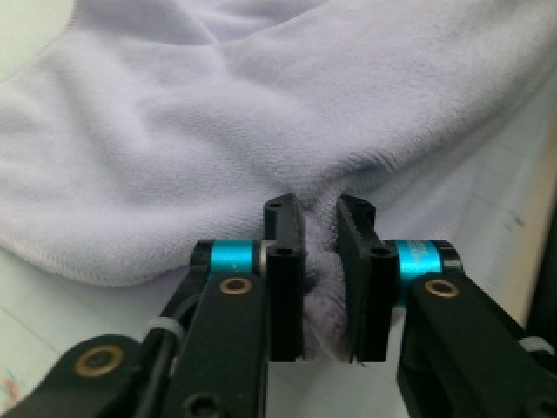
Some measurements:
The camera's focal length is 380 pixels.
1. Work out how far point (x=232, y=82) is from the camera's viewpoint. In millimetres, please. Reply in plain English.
Point (x=232, y=82) is at a depth of 181 millimetres.
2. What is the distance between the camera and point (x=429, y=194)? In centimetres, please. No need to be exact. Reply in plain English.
The distance from the camera to point (x=429, y=194) is 16 centimetres.
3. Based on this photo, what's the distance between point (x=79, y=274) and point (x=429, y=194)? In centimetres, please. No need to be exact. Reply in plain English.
Point (x=429, y=194) lies at a distance from point (x=79, y=274) of about 15 centimetres.
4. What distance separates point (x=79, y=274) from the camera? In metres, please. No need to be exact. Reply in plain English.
The estimated depth of point (x=79, y=274) from the camera is 0.15 metres.
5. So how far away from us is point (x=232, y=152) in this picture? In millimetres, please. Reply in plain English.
The camera sees point (x=232, y=152) at a depth of 155 millimetres.
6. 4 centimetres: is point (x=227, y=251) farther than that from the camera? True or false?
true
